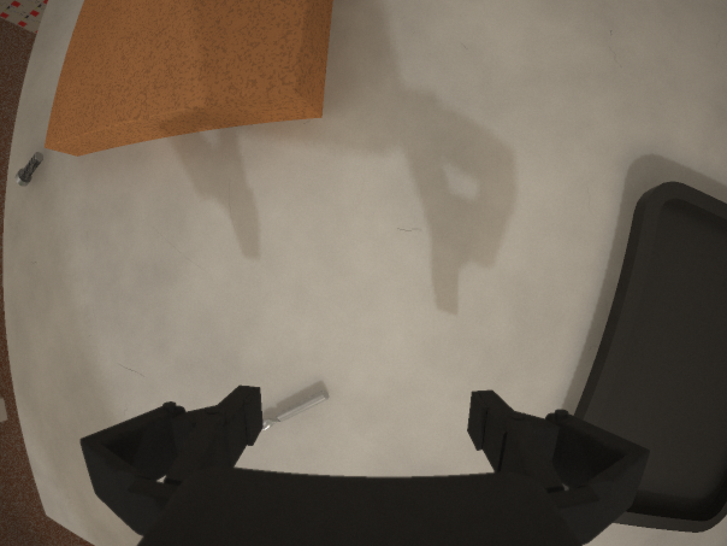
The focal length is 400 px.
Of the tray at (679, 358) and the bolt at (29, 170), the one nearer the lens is the tray.
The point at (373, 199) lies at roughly eighteen centimetres from the camera.
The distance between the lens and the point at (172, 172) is twenty-one centimetres.
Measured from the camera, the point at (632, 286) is fourteen centimetres away.
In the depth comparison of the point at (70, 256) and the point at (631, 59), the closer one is the point at (631, 59).
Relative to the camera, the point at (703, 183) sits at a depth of fourteen centimetres.
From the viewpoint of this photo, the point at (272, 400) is twenty centimetres away.
